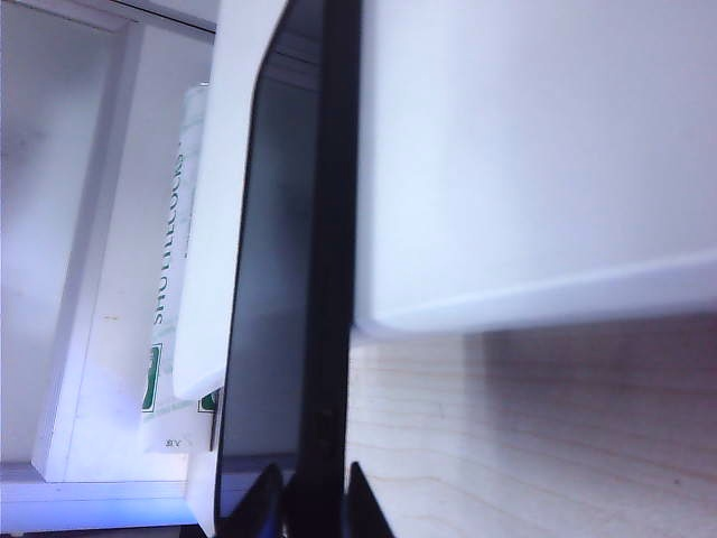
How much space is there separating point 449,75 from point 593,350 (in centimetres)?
7.4

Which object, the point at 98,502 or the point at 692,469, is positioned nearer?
the point at 692,469

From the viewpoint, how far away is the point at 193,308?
348 millimetres

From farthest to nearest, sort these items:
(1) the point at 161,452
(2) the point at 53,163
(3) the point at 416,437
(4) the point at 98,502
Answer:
(2) the point at 53,163, (4) the point at 98,502, (1) the point at 161,452, (3) the point at 416,437

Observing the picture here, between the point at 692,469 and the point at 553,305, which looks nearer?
the point at 553,305

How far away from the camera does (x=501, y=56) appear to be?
76 mm

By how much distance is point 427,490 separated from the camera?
0.578 ft

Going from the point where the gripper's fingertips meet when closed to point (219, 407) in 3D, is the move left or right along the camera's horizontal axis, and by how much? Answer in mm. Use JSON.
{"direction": "left", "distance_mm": 135}

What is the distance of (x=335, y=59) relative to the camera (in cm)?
12.5

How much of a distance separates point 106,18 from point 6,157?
208 millimetres

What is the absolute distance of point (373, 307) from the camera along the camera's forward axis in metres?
0.101

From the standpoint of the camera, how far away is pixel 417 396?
19.0 centimetres

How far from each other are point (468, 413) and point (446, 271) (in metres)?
0.095

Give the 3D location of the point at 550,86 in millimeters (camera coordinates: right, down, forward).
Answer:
(24, -23, 66)

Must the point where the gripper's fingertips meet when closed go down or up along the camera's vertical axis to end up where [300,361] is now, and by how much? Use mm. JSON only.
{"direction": "up", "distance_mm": 18}

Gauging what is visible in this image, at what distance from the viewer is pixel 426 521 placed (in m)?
0.174

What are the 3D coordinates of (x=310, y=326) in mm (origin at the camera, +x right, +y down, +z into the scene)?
(-11, 12, 103)

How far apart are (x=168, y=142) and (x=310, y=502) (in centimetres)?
64.8

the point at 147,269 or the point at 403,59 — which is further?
the point at 147,269

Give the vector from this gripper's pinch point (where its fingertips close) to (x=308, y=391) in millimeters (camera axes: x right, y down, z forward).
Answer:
(-2, -13, 1)

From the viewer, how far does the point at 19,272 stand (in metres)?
0.585

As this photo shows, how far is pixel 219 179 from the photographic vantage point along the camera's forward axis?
0.323 metres

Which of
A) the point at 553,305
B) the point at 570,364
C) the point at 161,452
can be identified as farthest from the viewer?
the point at 161,452

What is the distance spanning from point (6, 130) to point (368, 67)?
2.121ft

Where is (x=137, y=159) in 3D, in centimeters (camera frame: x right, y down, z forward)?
(-28.3, -13.4, 63.7)

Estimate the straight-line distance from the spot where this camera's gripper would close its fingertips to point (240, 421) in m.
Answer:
0.055

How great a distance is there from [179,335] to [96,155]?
366mm
